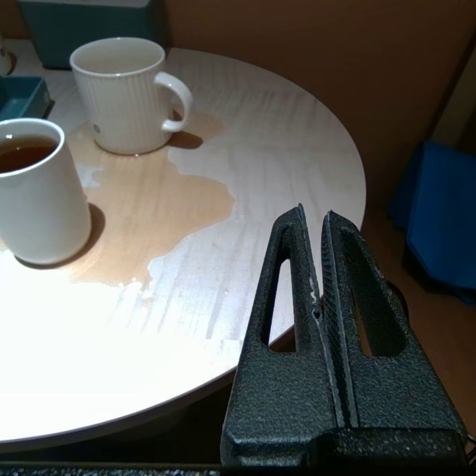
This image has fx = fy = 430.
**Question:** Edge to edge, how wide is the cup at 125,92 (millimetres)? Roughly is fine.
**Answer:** 100

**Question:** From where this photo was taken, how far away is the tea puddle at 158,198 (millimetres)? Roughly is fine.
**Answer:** 422

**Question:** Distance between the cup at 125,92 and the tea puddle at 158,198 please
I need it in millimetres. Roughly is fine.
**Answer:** 107

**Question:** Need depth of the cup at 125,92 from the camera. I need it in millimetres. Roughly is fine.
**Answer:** 414

